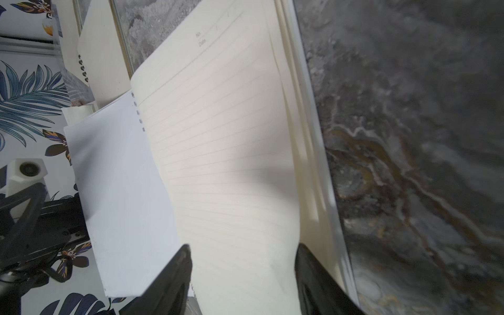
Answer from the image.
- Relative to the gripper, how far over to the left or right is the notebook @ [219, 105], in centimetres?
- 1.9 centimetres to the left
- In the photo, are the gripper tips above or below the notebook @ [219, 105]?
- below
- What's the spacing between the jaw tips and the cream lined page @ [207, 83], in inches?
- ~4.2 inches
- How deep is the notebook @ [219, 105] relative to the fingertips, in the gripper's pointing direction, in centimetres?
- ~6.2 centimetres
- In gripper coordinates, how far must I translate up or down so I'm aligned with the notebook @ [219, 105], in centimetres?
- 6.1 centimetres up
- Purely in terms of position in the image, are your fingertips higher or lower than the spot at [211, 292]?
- higher
